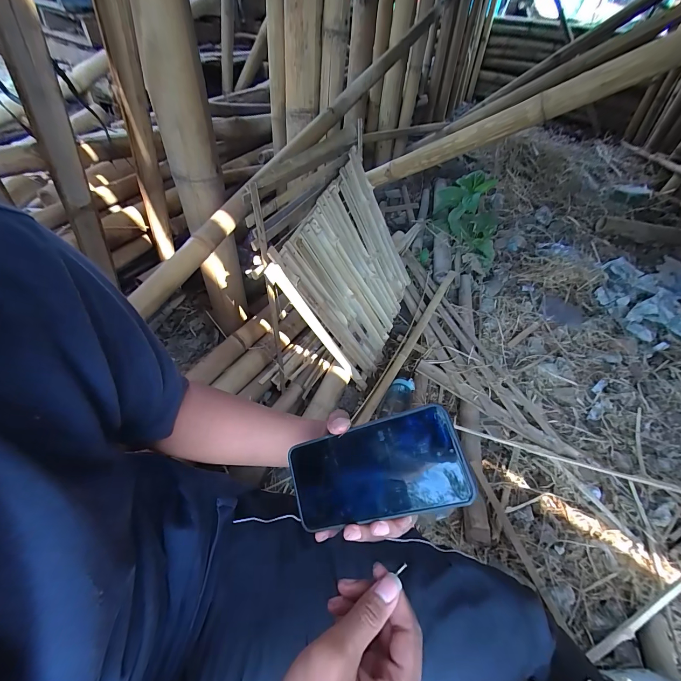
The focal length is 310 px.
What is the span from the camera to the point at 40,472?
0.18 meters

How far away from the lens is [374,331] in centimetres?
98.9

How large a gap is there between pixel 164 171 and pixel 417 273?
0.90 metres

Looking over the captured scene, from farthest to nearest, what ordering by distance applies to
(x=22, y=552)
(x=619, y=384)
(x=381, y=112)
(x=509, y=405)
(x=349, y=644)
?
(x=381, y=112)
(x=619, y=384)
(x=509, y=405)
(x=349, y=644)
(x=22, y=552)

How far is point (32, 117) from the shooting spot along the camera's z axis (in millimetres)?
467

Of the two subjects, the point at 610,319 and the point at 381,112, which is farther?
the point at 381,112

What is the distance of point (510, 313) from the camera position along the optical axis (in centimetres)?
123.7

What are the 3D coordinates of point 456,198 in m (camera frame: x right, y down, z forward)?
(0.483, -0.590, 1.301)

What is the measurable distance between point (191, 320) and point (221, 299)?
19.2 cm

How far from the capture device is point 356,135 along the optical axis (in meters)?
0.85

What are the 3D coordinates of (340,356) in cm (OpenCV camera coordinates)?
(-0.1, 4.7, 89.1)

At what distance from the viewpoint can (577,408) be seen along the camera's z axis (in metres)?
1.01

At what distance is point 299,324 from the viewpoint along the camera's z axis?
36.78 inches

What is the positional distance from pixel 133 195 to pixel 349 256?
57.4 cm

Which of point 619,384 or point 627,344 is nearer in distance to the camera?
point 619,384

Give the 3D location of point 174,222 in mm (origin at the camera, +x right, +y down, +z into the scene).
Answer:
(-453, -322, 857)

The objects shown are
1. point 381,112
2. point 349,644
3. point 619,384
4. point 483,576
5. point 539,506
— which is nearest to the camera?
point 349,644

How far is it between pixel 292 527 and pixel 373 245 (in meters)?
0.79

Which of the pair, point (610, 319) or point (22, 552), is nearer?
point (22, 552)

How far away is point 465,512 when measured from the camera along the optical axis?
0.76m

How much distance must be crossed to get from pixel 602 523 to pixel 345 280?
2.915 ft

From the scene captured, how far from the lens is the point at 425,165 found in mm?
950

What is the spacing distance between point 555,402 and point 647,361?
495 mm
